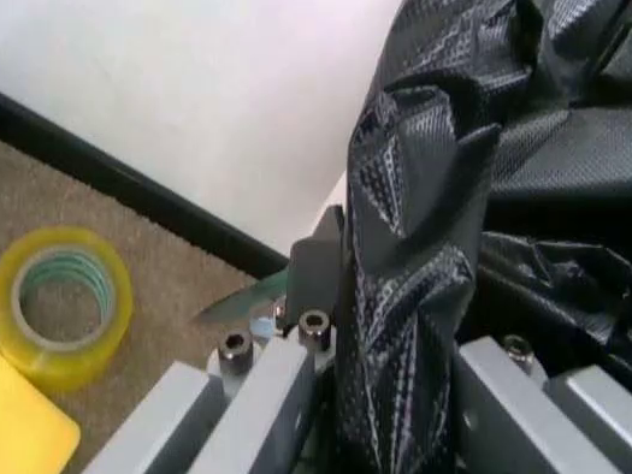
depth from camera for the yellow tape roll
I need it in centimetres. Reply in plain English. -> Seen from the camera, the yellow tape roll lies at a depth of 40.0 cm.
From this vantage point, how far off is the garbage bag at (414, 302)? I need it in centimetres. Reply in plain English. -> Seen from the camera, the garbage bag at (414, 302) lies at a depth of 8.3 cm.
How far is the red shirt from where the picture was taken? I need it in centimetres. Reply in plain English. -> I can't find the red shirt in this picture.
